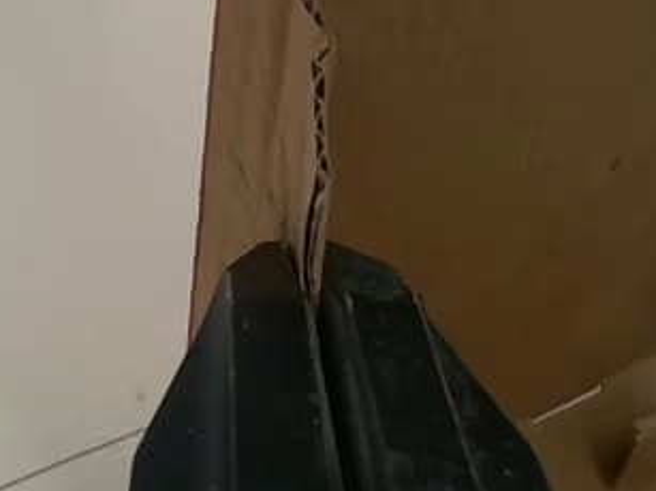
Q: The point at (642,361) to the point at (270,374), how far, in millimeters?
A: I get 256mm.
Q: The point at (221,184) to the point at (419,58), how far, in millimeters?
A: I get 38mm.
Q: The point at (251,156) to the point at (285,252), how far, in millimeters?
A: I get 19mm.
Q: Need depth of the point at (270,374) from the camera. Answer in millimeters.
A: 69mm, roughly.
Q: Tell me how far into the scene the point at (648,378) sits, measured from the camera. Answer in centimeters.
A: The point at (648,378) sits about 29.9cm away.
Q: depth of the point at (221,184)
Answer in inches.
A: It's roughly 4.4in from the lens.
